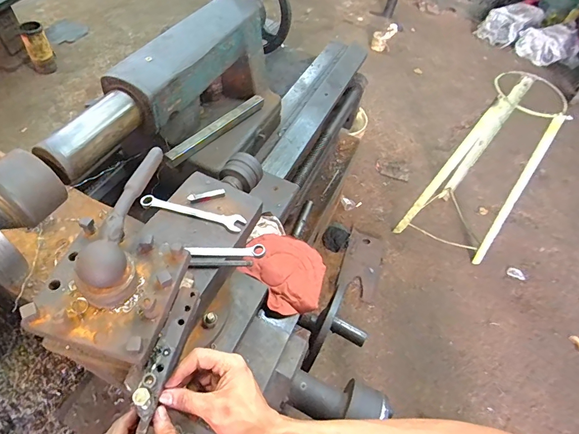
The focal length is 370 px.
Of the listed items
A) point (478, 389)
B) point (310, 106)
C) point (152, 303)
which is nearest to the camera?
point (152, 303)

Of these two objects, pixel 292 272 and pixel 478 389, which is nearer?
pixel 292 272

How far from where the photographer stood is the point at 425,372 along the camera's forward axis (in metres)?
1.53

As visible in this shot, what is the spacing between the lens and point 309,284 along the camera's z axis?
695 millimetres

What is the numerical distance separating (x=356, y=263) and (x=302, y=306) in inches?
44.63

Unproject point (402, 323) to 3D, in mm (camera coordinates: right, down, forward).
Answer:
(481, 460, 1665)

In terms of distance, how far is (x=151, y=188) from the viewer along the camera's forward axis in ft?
2.56

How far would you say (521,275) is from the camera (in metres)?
1.96

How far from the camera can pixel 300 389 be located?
574mm

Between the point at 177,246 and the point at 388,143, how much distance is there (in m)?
2.08

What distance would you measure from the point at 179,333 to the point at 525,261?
2125 millimetres

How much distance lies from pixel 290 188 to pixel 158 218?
1.160 feet

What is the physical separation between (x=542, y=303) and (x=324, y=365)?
1136mm

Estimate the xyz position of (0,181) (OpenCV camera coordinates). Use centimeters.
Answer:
(-37.6, -4.6, 45.3)

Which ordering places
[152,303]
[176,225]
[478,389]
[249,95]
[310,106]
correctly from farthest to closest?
[478,389]
[310,106]
[249,95]
[176,225]
[152,303]

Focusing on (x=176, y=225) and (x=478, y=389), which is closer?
(x=176, y=225)

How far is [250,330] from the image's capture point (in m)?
0.60

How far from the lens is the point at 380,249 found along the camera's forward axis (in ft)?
6.07

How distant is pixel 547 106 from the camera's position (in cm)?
165.8

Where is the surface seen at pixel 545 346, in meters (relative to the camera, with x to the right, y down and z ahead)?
(1.096, 0.558, 1.714)

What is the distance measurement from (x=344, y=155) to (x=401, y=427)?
4.357 feet

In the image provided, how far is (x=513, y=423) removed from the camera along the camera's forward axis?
1.50m

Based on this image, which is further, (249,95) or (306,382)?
(249,95)
